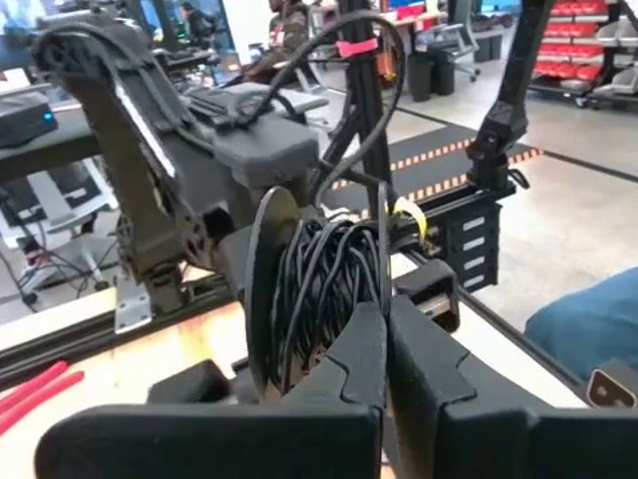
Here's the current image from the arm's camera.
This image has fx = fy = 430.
Query: Need the camera-distance difference: the point at 553,149 minus the point at 164,317.
Result: ~2.18m
Query: Distance, the point at 443,36 to the point at 140,194?
Result: ~4.92m
Query: Tell which is farther away: the point at 604,262 or the point at 140,194.
Result: The point at 604,262
